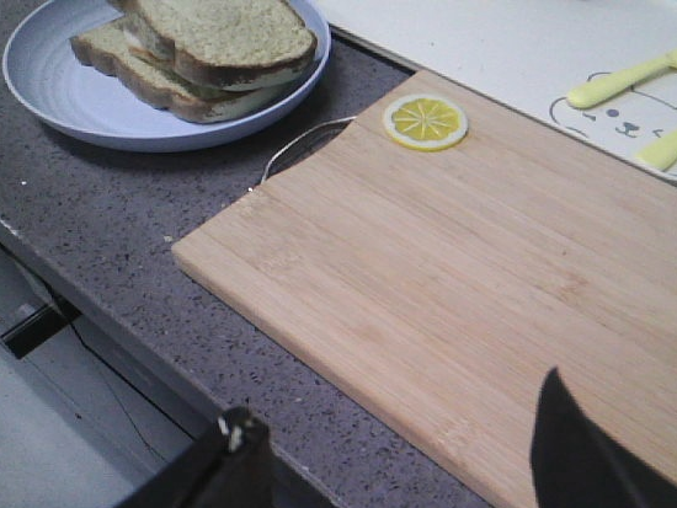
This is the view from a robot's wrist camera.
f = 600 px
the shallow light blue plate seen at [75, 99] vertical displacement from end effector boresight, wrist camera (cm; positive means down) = -3.9
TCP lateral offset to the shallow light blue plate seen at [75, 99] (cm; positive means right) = -22.7
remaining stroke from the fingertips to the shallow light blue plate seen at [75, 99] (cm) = 35.5
